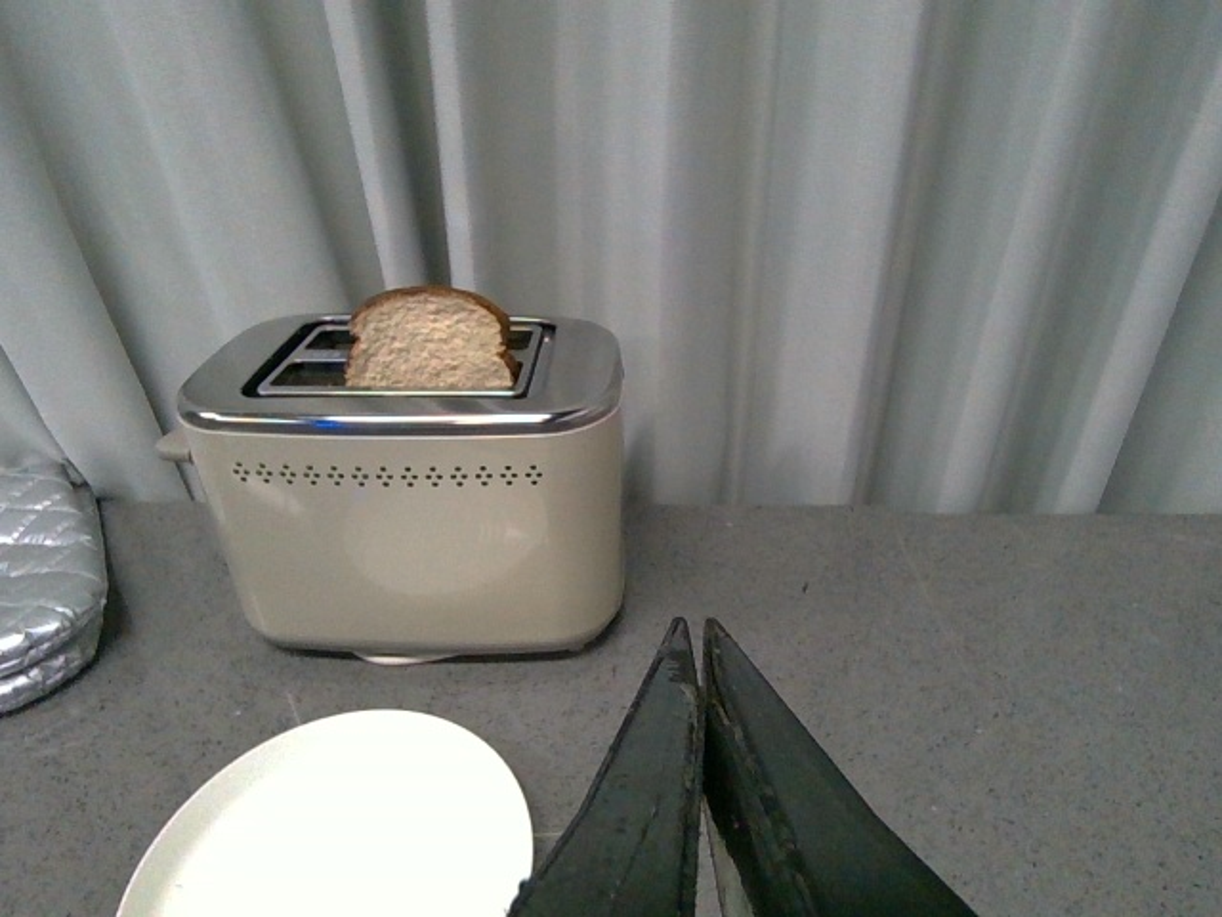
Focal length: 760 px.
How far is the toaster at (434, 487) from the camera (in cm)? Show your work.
Actual size ≈ 23.9 cm
Opposite edges: (203, 487), (621, 487)
Apparent size = 621 - 203 = 418 px
Distance = focal length × actual size / apparent size = 760 × 23.9 / 418 = 43.5 cm
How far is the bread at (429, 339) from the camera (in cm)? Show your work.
Actual size ≈ 8.8 cm
Opposite edges: (356, 339), (506, 339)
Apparent size = 506 - 356 = 150 px
Distance = focal length × actual size / apparent size = 760 × 8.8 / 150 = 44.6 cm
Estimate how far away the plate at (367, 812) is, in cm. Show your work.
Actual size ≈ 17.9 cm
Opposite edges: (174, 813), (527, 813)
Apparent size = 527 - 174 = 353 px
Distance = focal length × actual size / apparent size = 760 × 17.9 / 353 = 38.5 cm
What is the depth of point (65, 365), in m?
0.585
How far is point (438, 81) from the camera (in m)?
0.505
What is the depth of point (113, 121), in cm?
53.6
